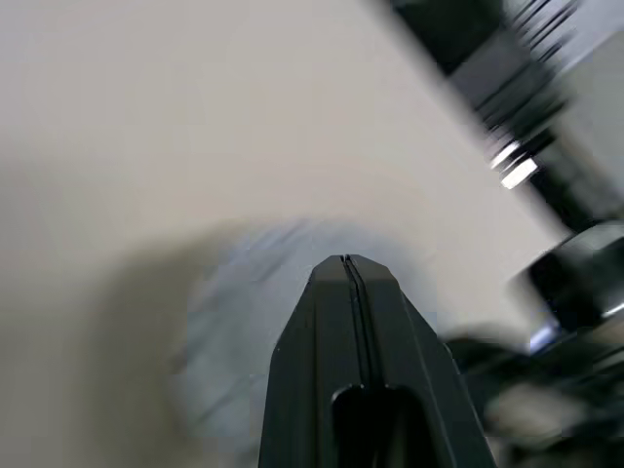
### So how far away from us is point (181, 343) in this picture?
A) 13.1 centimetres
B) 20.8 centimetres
A

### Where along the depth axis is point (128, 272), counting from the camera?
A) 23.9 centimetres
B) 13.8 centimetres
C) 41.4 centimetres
B

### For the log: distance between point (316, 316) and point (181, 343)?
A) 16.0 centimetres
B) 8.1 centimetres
B

